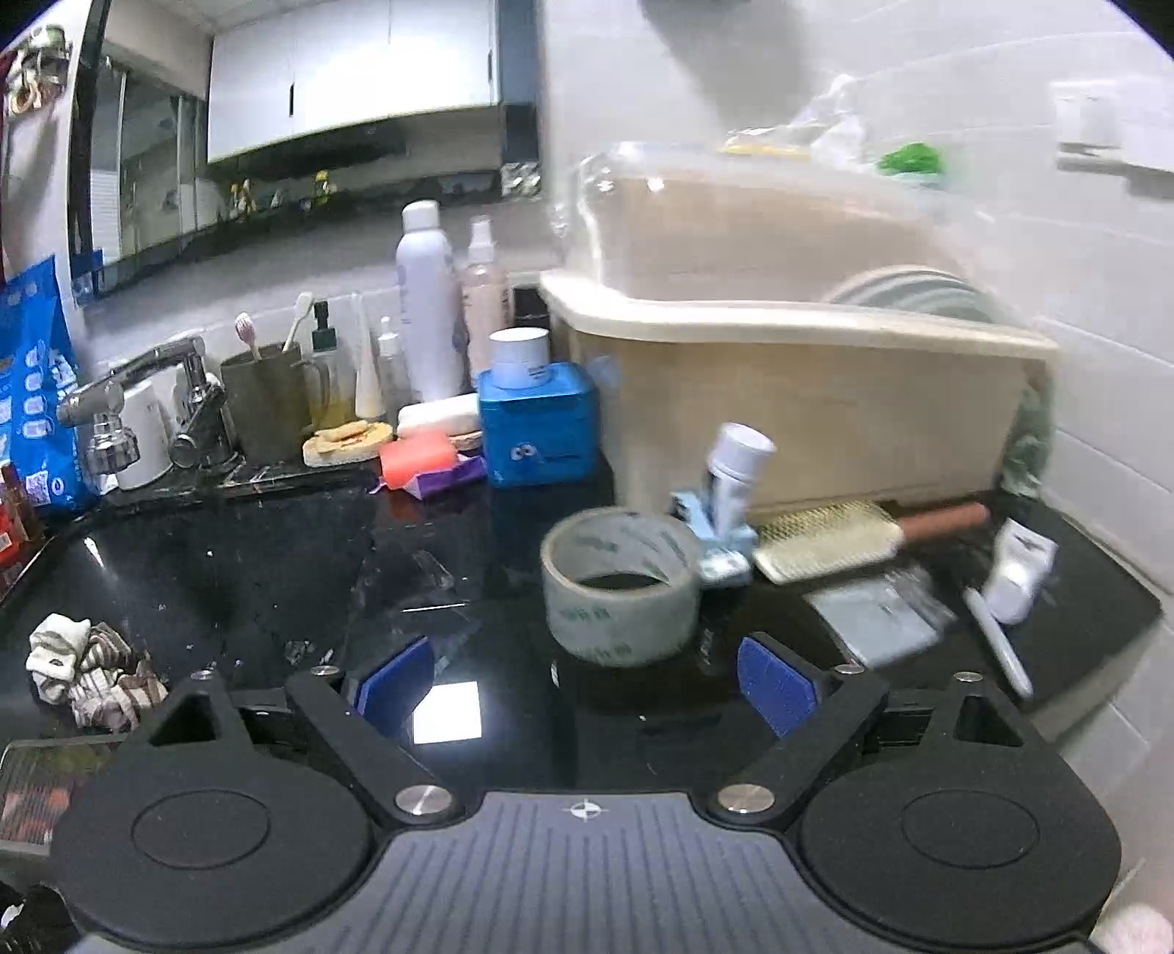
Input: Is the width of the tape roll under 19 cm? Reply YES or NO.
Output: YES.
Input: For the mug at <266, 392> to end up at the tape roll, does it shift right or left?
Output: right
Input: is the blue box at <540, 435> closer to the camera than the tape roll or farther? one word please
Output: farther
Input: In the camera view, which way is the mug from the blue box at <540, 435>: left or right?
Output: left
